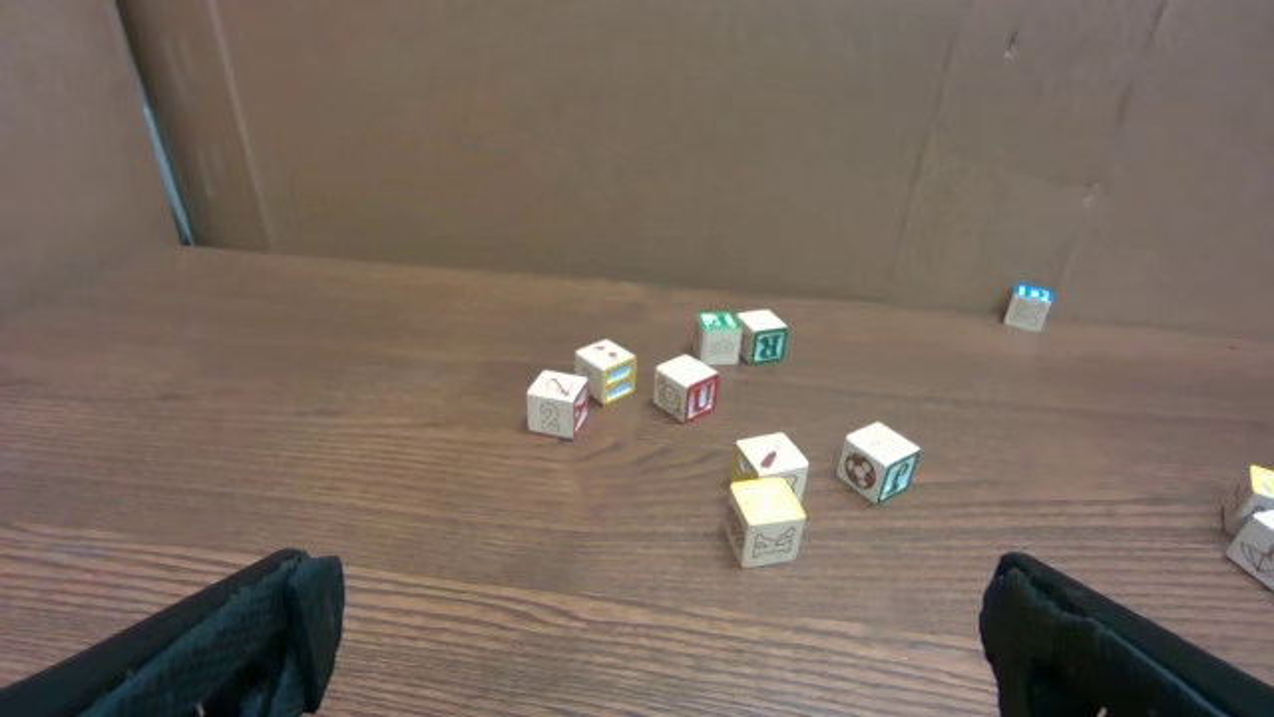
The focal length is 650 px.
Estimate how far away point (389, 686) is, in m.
0.258
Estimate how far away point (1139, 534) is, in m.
0.352
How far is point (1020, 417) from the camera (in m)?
0.450
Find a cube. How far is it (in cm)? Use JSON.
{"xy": [767, 514], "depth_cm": 31.1}
